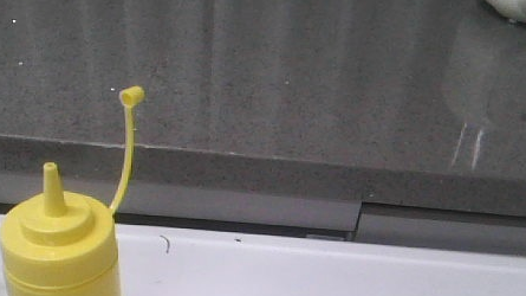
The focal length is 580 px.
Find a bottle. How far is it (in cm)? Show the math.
Pixel: (59, 248)
Edge pixels: (2, 256), (117, 263)
Size in pixels = sqrt((117 - 2)^2 + (263 - 256)^2) = 115 px
Actual size ≈ 5.9 cm
Depth = focal length * actual size / size in pixels = 580 * 5.9 / 115 = 29.8 cm
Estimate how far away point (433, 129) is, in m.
0.586
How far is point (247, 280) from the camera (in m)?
0.529
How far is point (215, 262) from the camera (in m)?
0.546
